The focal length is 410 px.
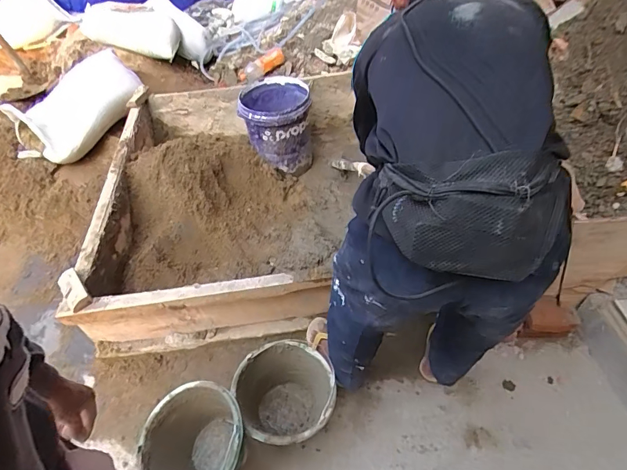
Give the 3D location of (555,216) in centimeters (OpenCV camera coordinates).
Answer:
(28.6, -2.2, 48.1)

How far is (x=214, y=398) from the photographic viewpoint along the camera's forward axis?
1.098m

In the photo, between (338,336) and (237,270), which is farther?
(237,270)

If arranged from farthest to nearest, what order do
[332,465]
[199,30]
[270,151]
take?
[199,30]
[270,151]
[332,465]

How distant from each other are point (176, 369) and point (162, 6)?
7.024 ft

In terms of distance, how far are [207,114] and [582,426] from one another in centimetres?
187.0

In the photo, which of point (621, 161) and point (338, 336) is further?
point (621, 161)

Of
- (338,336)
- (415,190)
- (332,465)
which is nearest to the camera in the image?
(415,190)

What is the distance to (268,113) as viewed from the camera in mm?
1637

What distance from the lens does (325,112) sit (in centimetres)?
204.7

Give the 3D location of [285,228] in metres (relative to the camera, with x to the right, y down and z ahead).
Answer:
(-0.115, -0.028, 1.701)

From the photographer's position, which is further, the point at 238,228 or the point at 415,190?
the point at 238,228

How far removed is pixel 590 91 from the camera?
1306 mm

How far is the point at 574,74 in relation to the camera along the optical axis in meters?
1.383

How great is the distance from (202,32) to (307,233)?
1.581 meters

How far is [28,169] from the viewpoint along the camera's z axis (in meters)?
1.734

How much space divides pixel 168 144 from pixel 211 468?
1.117 m

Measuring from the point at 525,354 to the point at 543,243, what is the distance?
97.0 cm

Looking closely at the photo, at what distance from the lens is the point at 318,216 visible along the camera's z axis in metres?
1.748

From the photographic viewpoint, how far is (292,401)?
47.77 inches

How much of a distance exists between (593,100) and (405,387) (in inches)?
42.29

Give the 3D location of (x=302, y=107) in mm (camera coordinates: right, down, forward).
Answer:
(-46, -517, 1645)

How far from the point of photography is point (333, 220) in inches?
67.91
